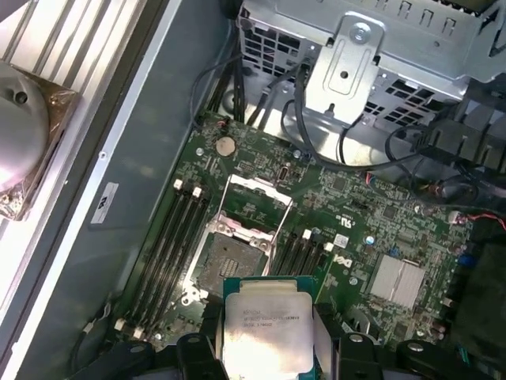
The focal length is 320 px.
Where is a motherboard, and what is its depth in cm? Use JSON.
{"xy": [250, 207], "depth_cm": 32.1}
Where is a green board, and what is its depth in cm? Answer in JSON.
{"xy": [336, 206], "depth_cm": 32.0}
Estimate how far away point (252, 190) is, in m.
0.322
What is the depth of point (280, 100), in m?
0.344
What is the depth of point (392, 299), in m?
0.303
